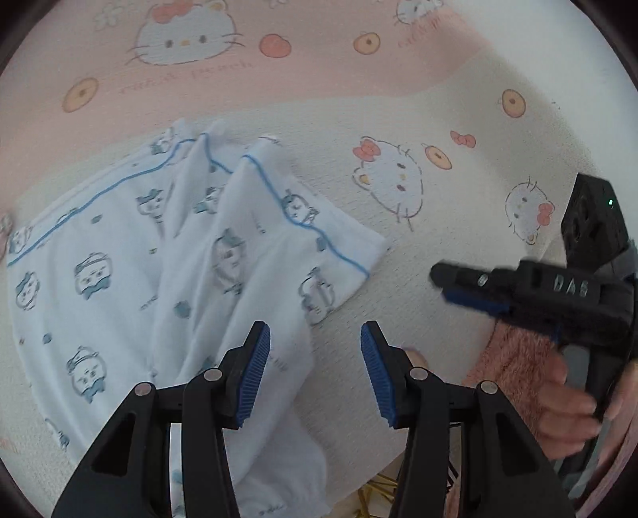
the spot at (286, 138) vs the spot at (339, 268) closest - the spot at (339, 268)
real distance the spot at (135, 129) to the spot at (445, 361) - 40 cm
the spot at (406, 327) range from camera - 20 cm
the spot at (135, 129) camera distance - 19 cm
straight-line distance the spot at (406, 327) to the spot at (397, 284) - 4 cm
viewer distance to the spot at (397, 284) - 21 cm
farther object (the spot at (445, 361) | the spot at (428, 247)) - the spot at (428, 247)
